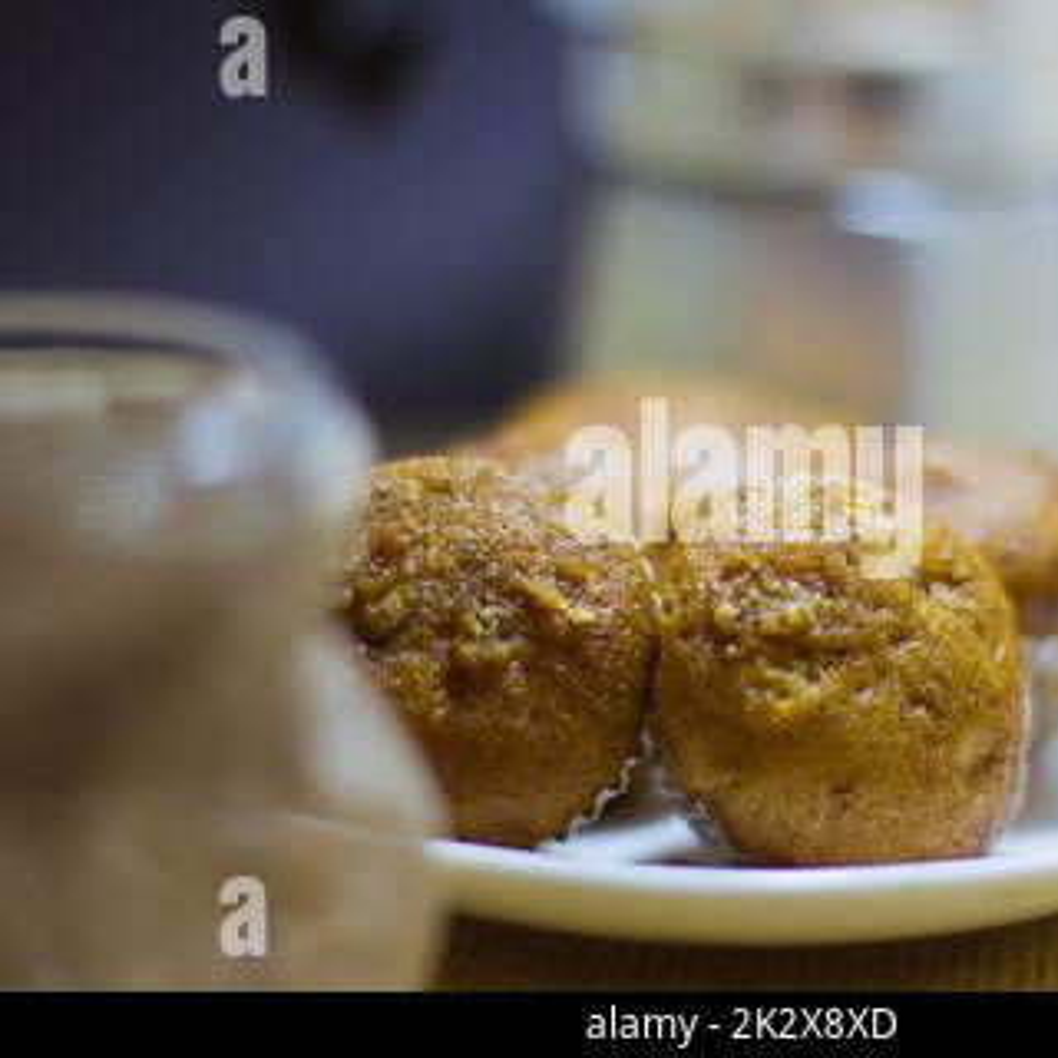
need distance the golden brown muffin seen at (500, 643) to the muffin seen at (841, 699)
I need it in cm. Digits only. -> 4.5
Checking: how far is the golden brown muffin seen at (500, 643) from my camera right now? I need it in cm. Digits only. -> 42.7
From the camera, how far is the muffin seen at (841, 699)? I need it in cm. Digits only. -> 42.5
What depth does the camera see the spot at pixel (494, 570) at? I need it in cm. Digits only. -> 43.1
